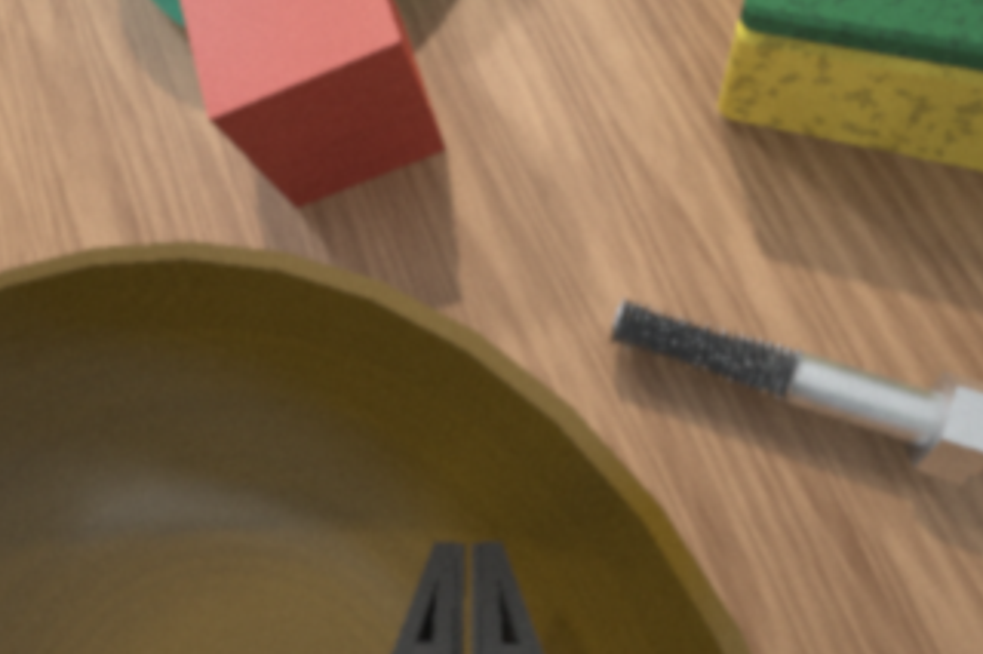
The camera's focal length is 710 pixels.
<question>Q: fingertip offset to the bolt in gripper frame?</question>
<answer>7.4 cm to the right, 1.7 cm up and 1.6 cm forward.</answer>
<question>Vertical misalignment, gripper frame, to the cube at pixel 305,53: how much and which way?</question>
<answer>6.9 cm up.</answer>
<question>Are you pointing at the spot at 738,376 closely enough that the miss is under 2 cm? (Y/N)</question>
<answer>N.</answer>
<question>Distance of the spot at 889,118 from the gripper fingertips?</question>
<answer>10.9 cm.</answer>
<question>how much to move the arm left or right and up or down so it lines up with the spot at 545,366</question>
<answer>1.5 cm to the right and 1.2 cm up.</answer>
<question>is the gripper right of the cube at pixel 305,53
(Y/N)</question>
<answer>Y.</answer>
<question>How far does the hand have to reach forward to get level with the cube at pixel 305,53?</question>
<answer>5.4 cm.</answer>
